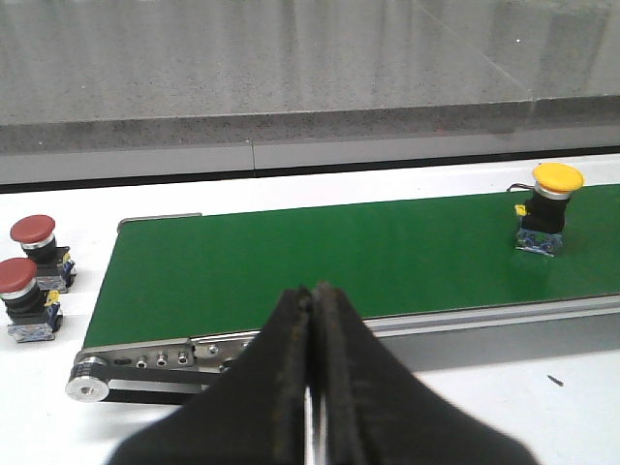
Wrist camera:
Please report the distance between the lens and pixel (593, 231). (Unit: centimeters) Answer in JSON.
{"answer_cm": 43.9}
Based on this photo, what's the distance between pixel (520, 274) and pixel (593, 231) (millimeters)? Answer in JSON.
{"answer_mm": 101}
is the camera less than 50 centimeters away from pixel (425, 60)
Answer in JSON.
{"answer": false}
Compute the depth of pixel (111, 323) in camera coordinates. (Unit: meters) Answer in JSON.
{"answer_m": 0.356}
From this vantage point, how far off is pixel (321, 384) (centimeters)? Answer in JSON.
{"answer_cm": 9.2}
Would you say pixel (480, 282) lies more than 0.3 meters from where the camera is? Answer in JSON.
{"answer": true}
